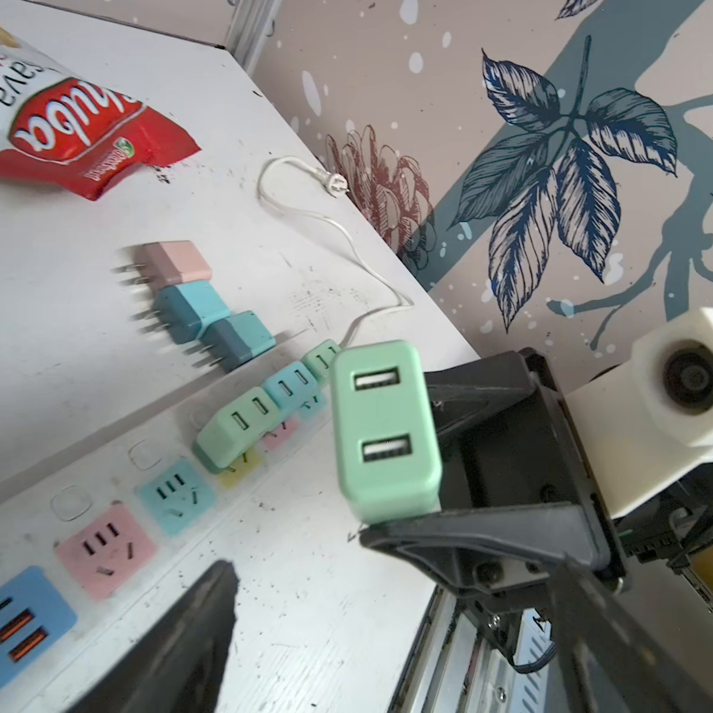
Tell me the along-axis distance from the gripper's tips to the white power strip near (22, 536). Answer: 7.7 cm from the fingertips.
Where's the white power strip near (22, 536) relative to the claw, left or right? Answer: Left, as far as I can tell.
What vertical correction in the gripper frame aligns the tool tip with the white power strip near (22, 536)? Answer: Shift 7.7 cm down.
